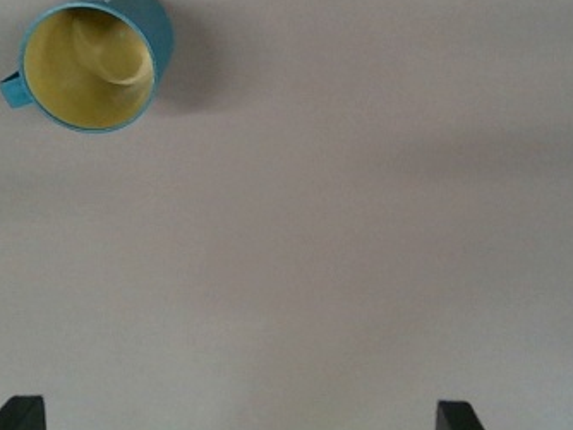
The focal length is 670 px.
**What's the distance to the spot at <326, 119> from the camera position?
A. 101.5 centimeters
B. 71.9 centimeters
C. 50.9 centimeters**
C

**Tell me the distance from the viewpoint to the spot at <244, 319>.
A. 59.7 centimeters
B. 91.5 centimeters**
A

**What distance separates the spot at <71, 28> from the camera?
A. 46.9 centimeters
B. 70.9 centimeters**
A

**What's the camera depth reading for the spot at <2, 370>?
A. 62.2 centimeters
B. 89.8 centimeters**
A

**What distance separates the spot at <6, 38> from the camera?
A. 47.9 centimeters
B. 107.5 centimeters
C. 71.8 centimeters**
A

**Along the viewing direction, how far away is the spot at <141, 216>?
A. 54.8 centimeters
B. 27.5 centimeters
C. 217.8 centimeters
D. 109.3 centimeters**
A

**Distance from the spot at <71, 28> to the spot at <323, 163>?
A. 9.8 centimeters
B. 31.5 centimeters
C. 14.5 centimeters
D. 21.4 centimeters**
D

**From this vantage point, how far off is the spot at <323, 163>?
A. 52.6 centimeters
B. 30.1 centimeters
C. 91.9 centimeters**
A

